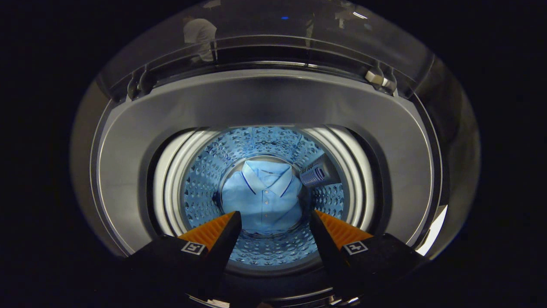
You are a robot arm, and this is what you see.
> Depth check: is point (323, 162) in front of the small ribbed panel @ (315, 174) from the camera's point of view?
yes
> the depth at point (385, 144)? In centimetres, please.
about 12.1 cm
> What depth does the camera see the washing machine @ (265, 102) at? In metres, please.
about 0.102 m
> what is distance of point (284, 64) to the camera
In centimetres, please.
about 8.9 cm
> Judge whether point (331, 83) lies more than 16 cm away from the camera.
no
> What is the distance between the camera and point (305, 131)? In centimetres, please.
about 17.4 cm
